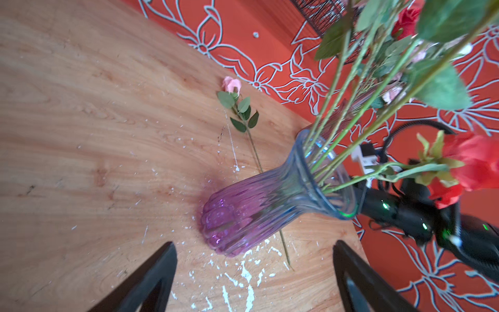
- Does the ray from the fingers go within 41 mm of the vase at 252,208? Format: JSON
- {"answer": false}
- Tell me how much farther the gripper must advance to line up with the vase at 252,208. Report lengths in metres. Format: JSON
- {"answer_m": 0.114}
